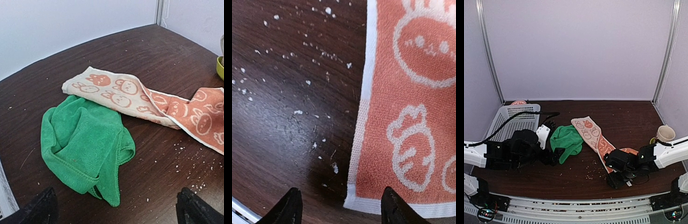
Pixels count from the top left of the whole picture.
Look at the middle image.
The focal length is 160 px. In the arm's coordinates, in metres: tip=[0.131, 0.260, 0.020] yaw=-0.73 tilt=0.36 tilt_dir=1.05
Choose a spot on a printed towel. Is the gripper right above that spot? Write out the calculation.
Printed towel: pixel (420, 117)
Spot straight below the gripper: (342, 184)
Offset right in the image ≈ 0.054 m
Offset up in the image ≈ 0.049 m
Image right, in the arm's axes = (cos(yaw), sin(yaw)) = (cos(-0.73), sin(-0.73)) = (0.745, -0.667)
Image up, in the arm's axes = (-sin(yaw), cos(yaw)) = (0.667, 0.745)
Move = offset right × image right + offset up × image up = 0.054 × (0.745, -0.667) + 0.049 × (0.667, 0.745) = (0.073, 0.000) m
Target = tip + move = (0.131, 0.260) + (0.073, 0.000) = (0.204, 0.260) m
Distance to move = √(0.073² + 0.000²) = 0.073 m
Lined up (within 0.02 m)? 0.073 ≥ 0.02, so no
